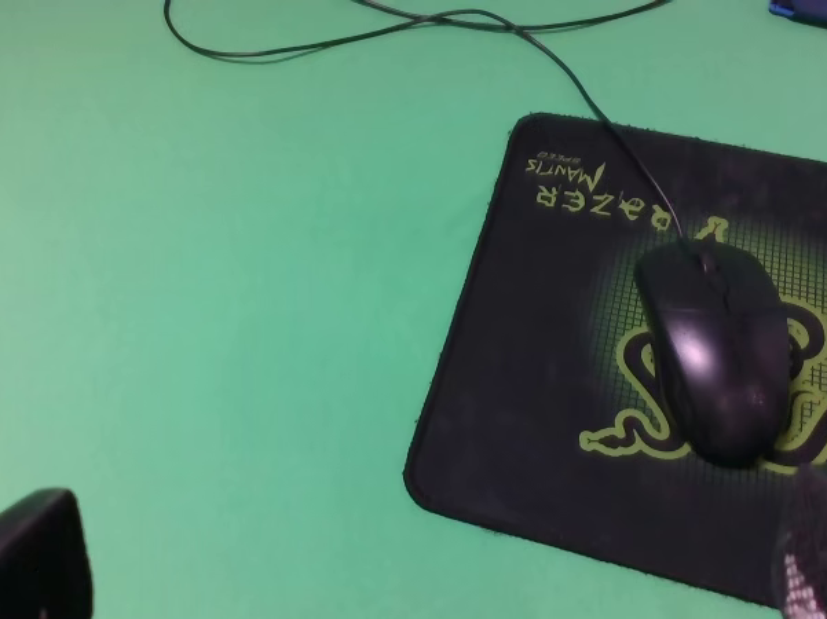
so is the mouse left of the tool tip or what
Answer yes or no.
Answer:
no
